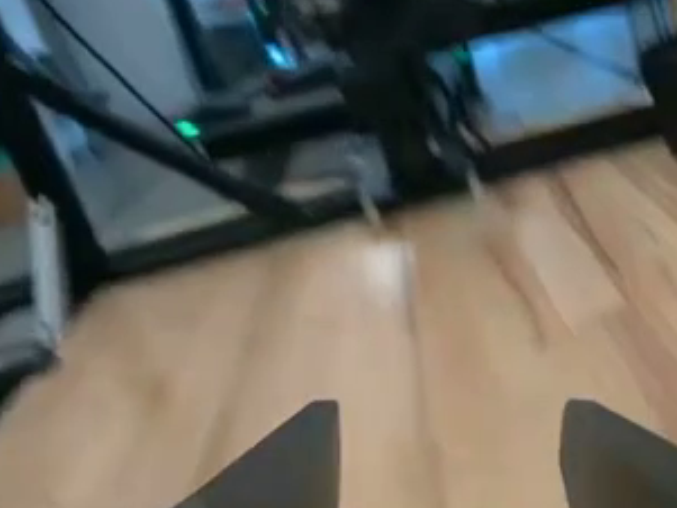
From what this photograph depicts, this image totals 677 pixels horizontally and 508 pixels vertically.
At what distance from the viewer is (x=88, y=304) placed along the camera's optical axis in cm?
77.3

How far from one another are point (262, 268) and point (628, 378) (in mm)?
410

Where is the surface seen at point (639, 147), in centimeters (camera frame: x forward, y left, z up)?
(71.4, -30.1, 10.6)

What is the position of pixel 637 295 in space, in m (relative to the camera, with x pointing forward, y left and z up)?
(0.455, -0.193, -0.027)

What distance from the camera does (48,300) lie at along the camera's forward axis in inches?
28.38

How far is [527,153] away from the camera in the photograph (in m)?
0.75

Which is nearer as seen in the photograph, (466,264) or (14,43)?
(466,264)

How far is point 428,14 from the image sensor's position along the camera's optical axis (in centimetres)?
51.0

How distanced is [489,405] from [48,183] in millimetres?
546

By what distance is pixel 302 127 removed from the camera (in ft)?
3.67

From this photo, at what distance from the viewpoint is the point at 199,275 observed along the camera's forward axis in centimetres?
74.9

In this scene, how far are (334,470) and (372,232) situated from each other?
0.63m

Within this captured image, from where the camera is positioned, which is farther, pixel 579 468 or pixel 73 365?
pixel 73 365

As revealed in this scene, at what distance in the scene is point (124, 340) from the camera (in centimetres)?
65.0

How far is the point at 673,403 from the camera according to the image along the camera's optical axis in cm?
35.1

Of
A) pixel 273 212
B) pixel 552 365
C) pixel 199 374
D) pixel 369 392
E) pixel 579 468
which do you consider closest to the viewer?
pixel 579 468

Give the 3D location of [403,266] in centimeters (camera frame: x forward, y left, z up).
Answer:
(61.6, -5.6, -1.1)

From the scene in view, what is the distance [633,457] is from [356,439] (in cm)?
33.6

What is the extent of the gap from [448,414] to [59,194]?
1.721 ft

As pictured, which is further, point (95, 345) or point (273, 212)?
point (273, 212)

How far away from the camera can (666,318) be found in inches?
16.66

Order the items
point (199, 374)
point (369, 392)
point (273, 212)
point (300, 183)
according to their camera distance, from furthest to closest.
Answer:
point (300, 183) → point (273, 212) → point (199, 374) → point (369, 392)

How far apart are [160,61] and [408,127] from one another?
523.0 cm
